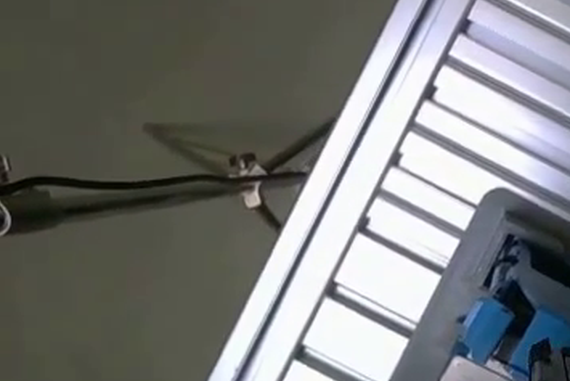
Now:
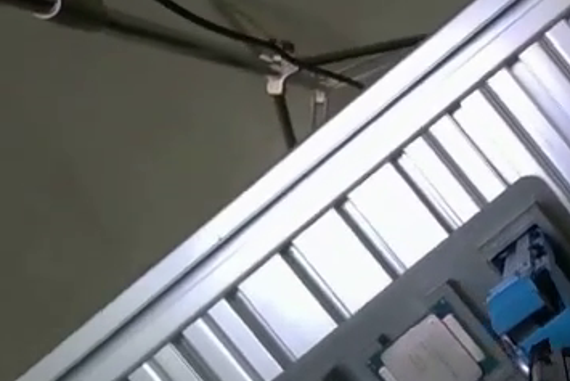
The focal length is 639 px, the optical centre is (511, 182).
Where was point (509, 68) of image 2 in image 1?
[431, 99]
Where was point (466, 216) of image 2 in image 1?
[450, 252]
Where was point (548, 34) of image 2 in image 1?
[452, 53]
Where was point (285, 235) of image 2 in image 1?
[294, 340]
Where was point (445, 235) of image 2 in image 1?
[439, 278]
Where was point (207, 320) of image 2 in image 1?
out of view
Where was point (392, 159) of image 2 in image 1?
[361, 229]
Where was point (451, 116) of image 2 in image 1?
[398, 166]
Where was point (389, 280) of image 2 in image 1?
[406, 340]
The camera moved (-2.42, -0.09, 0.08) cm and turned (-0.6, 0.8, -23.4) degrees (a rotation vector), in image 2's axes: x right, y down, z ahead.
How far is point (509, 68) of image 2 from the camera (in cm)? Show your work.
Same point in image 1: (431, 99)
Lens distortion: small
With the camera's turn undone = (431, 99) rotated by (0.6, -0.8, 23.4) degrees = (463, 65)
Disparity in x = 463 − 509 = -46 px
Pixels from centre = 463 − 511 = -48 px
Depth = (focal length × move right − pixels from centre × move ahead) / disparity = (639 × (-2.42) − (-48) × 0.08) / (-46) = (-1546.38 − (-3.84)) / (-46) = -1542.54 / (-46) = 33.5 cm
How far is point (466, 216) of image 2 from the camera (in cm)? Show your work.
Same point in image 1: (450, 252)
Lens distortion: small
With the camera's turn undone = (450, 252) rotated by (0.6, -0.8, 23.4) degrees = (420, 214)
Disparity in x = 420 − 466 = -46 px
Pixels from centre = 420 − 511 = -91 px
Depth = (focal length × move right − pixels from centre × move ahead) / disparity = (639 × (-2.42) − (-91) × 0.08) / (-46) = (-1546.38 − (-7.28)) / (-46) = -1539.1 / (-46) = 33.5 cm
